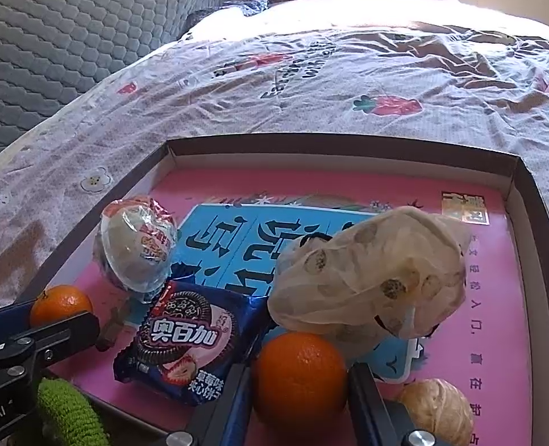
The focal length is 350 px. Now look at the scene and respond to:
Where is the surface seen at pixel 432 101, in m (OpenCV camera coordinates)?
(0.176, -0.147, 0.358)

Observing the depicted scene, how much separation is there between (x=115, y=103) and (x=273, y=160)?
397 mm

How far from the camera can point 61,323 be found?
0.445 feet

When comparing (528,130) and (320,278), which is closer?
(320,278)

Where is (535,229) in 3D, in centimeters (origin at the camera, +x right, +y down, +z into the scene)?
(15.2, -0.3, 16.5)

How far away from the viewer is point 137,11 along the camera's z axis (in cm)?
92.8

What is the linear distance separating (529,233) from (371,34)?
54.9cm

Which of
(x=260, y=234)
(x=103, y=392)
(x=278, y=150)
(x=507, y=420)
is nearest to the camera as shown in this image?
(x=507, y=420)

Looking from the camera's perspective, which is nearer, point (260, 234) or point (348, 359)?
point (348, 359)

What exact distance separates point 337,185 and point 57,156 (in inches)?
15.78

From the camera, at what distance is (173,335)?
0.144 m

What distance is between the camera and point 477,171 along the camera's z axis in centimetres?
22.2

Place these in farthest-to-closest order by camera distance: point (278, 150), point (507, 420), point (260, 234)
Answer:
point (278, 150)
point (260, 234)
point (507, 420)

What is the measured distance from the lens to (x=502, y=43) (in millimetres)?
551

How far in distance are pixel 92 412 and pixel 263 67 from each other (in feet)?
1.678

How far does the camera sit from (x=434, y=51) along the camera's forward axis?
0.490 metres

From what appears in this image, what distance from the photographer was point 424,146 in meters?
0.235

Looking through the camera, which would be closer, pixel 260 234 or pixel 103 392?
pixel 103 392

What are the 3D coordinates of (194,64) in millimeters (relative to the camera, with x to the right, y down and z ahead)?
(-150, -298, 590)

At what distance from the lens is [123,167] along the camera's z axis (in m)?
0.343

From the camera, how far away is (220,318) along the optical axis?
0.143 metres

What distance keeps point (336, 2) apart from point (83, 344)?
131.9 centimetres

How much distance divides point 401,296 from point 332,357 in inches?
1.23
